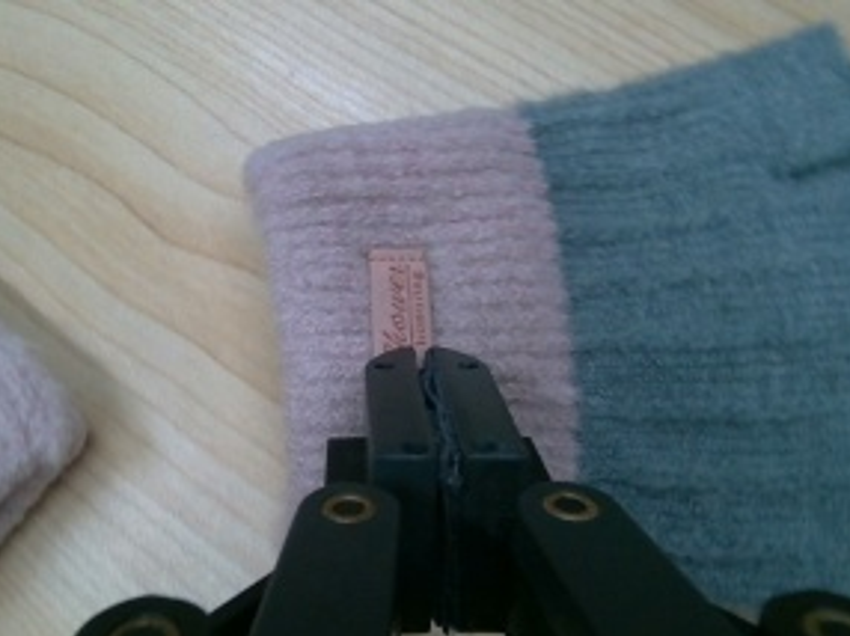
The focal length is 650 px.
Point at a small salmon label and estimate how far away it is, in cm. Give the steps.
Pixel: (396, 263)
Edge pixels: (399, 250), (402, 345)
Span in pixels = √((402 − 399)² + (345 − 250)²) = 95 px
True span ≈ 1.6 cm
Distance from the camera = focal length × true span ÷ span in pixels = 650 × 1.6 ÷ 95 = 10.9 cm
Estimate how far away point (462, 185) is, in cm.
10.9
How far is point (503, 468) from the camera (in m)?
0.074
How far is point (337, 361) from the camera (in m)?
0.102
